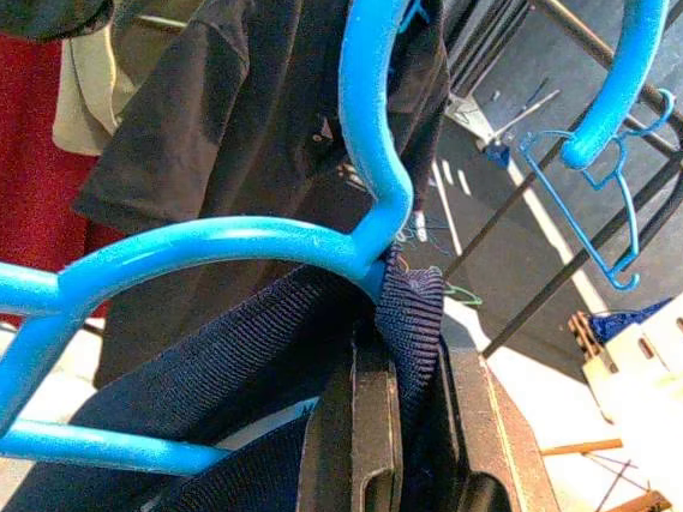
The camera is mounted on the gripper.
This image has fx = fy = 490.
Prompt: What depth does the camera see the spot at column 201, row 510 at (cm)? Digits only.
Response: 10.3

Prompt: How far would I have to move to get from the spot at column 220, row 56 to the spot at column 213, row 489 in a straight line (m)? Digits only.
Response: 0.389

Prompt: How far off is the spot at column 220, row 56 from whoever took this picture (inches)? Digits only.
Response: 16.3

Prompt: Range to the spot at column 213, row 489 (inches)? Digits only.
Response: 4.0

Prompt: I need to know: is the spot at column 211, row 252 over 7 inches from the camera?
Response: No

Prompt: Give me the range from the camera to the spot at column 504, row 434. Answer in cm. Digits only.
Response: 6.8

